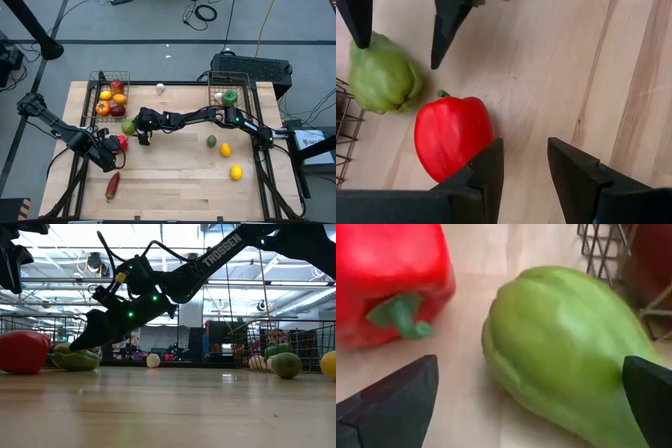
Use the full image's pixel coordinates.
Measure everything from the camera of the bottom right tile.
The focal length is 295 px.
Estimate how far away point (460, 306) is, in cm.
18.8
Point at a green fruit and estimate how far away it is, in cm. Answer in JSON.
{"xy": [567, 353], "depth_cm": 11.4}
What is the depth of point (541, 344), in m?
0.117
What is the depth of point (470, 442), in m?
0.137
